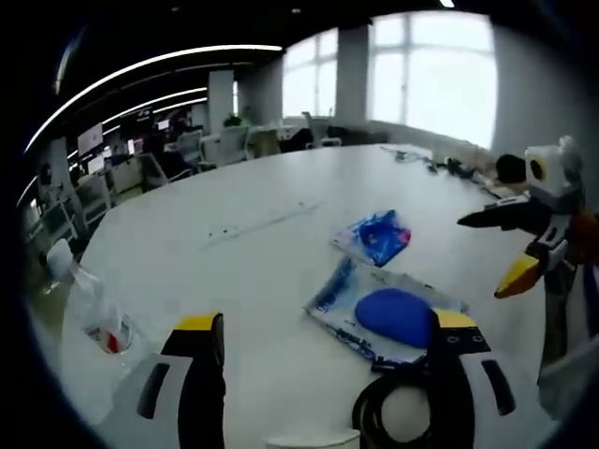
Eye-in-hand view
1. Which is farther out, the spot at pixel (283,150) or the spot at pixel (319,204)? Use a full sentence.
Given the spot at pixel (283,150) and the spot at pixel (319,204), the farther one from the lens is the spot at pixel (283,150).
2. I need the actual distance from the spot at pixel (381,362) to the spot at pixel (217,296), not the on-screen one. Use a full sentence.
The Euclidean distance from the spot at pixel (381,362) to the spot at pixel (217,296) measures 225 millimeters.
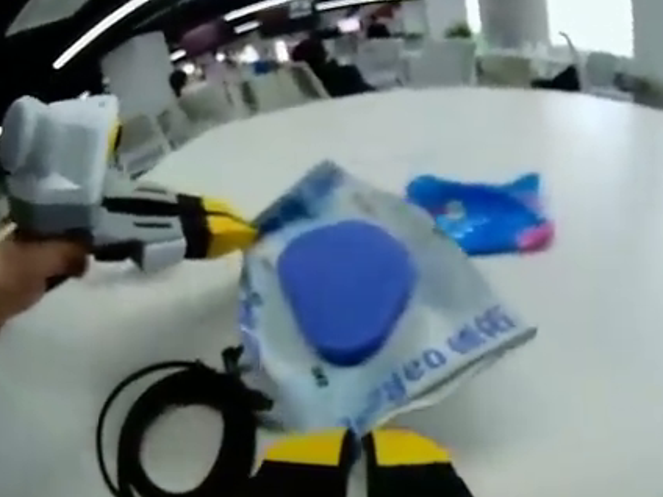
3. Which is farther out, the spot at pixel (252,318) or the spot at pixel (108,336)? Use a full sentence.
Given the spot at pixel (252,318) and the spot at pixel (108,336), the farther one from the lens is the spot at pixel (108,336).
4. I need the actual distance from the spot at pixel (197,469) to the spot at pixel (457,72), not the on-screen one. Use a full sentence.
The Euclidean distance from the spot at pixel (197,469) to the spot at pixel (457,72) measures 2461 millimeters.
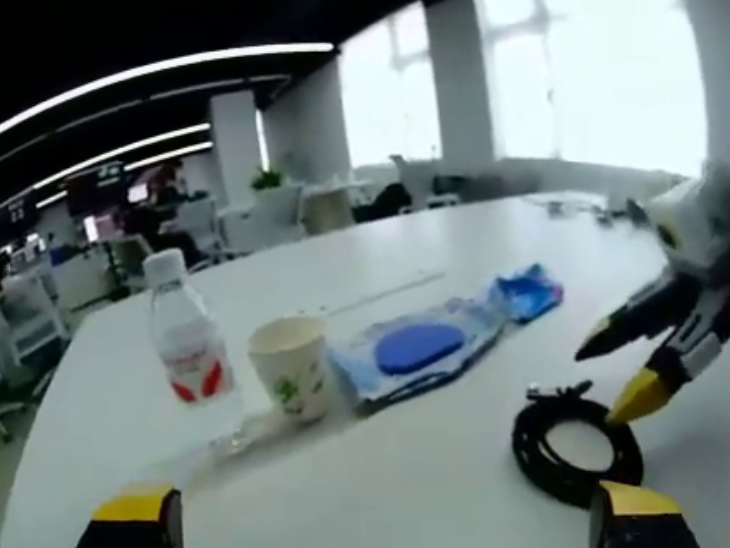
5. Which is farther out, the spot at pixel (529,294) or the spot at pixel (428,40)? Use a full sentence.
Given the spot at pixel (529,294) and the spot at pixel (428,40), the farther one from the lens is the spot at pixel (428,40).
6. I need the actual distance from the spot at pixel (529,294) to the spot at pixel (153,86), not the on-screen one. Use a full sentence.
The Euclidean distance from the spot at pixel (529,294) to the spot at pixel (153,86) measures 5409 millimeters.
